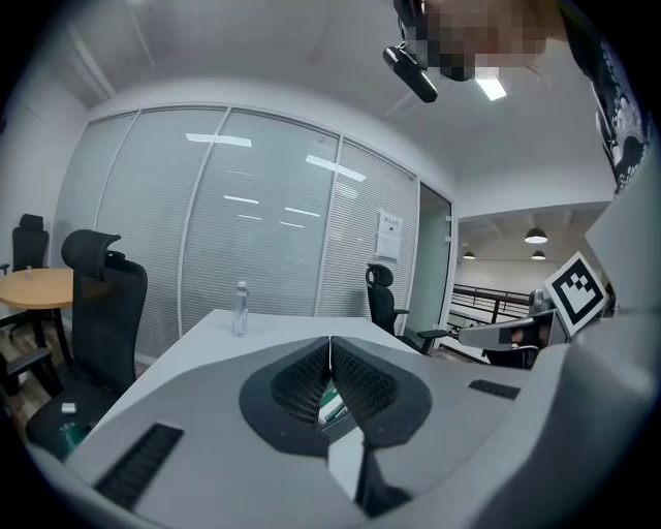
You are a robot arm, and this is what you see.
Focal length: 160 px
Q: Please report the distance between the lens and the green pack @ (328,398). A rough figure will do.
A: Estimated at 25 centimetres.
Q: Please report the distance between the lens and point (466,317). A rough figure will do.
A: Estimated at 218 centimetres.
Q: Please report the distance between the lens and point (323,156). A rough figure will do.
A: Estimated at 126 centimetres.
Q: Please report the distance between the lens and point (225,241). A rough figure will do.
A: Estimated at 102 centimetres.
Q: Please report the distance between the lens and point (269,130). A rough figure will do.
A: Estimated at 108 centimetres.
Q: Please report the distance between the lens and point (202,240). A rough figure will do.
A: Estimated at 96 centimetres.
